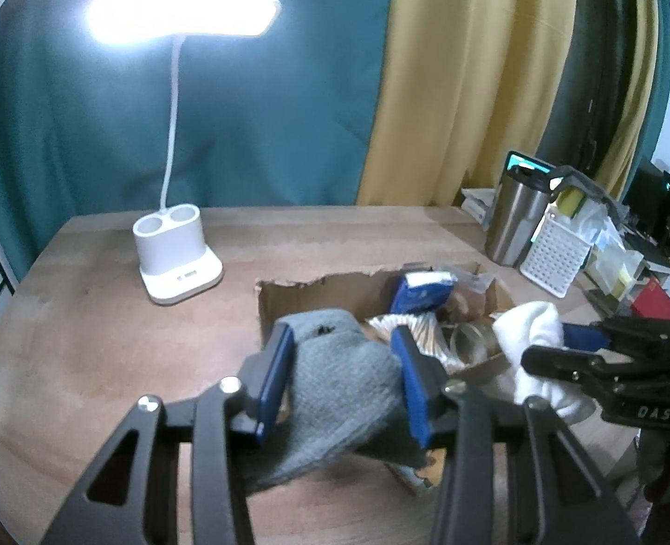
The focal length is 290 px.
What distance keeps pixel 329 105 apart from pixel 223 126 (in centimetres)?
17.0

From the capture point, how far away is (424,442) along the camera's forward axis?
0.07 meters

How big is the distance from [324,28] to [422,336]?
0.43 meters

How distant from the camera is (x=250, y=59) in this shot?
1.015 ft

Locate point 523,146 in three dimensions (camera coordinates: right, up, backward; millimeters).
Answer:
(434, 286, -500)

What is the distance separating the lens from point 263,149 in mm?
416

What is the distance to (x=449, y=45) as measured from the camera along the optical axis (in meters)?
0.33

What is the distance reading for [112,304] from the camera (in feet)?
0.86

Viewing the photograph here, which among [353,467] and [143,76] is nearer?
[353,467]

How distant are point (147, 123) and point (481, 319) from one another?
52.5 cm

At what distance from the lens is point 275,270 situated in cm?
35.2

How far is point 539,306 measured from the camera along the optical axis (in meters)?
0.15

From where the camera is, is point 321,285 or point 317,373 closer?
point 317,373

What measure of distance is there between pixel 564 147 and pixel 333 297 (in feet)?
3.69

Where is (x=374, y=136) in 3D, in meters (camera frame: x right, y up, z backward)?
(0.067, 0.232, -0.444)

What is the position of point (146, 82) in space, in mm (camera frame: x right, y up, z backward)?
(-288, 280, -283)

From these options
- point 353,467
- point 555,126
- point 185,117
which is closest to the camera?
point 353,467

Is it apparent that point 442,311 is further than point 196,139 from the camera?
No

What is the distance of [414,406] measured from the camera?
0.257 ft

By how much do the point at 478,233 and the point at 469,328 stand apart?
0.34m

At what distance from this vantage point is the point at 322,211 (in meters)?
0.49

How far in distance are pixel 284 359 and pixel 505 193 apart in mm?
424

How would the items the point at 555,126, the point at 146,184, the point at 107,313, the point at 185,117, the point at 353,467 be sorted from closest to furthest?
the point at 353,467 < the point at 107,313 < the point at 185,117 < the point at 146,184 < the point at 555,126
